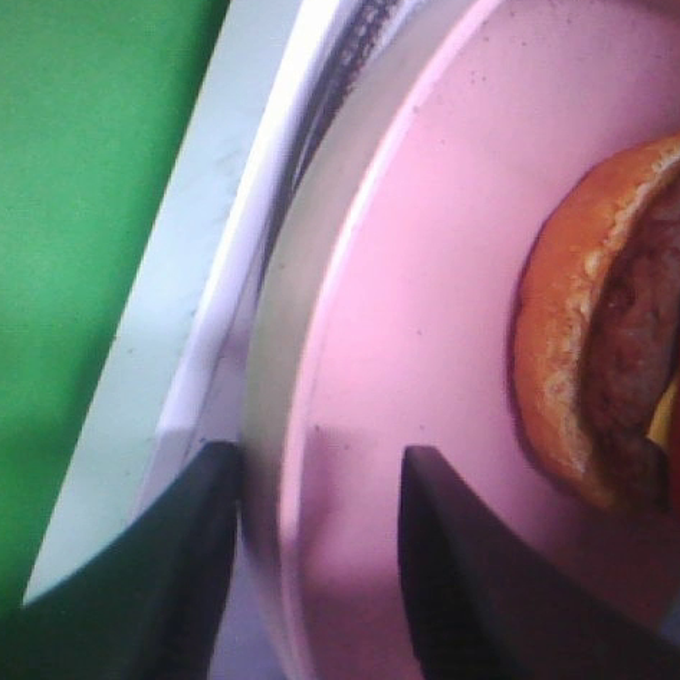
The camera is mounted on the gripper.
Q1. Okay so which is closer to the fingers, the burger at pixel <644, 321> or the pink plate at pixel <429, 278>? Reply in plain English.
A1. Go with the pink plate.

